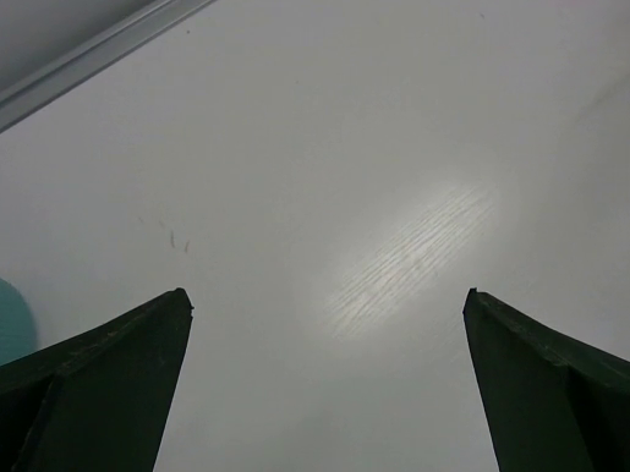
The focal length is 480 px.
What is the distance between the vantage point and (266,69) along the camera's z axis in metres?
0.572

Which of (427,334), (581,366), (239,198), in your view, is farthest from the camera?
(239,198)

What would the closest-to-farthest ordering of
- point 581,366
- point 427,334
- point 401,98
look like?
1. point 581,366
2. point 427,334
3. point 401,98

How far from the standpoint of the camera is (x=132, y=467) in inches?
4.43

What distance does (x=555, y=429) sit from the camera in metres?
0.083

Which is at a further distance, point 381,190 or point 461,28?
point 461,28

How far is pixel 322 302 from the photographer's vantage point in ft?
1.639

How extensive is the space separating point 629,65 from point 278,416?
60.3 centimetres

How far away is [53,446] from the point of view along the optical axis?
8.3 centimetres

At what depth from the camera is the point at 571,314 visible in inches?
19.70

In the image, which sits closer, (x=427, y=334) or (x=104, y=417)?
(x=104, y=417)

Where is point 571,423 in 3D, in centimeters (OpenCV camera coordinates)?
(4.3, 3.2, 7.7)

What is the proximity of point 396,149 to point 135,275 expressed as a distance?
12.40 inches

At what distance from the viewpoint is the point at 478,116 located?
56.2cm

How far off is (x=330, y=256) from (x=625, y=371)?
1.427ft

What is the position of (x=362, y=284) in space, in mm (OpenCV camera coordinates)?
(51, 51, 505)

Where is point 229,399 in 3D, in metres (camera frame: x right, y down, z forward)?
(-0.083, 0.160, 0.473)

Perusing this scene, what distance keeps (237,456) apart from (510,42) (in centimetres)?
57.4

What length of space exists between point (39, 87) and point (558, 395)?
0.637 meters

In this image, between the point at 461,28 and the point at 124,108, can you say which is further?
the point at 461,28

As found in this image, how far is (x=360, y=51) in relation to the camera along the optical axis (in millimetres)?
582

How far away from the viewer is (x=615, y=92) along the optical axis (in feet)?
1.891

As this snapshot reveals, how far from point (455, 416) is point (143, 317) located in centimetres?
42.7
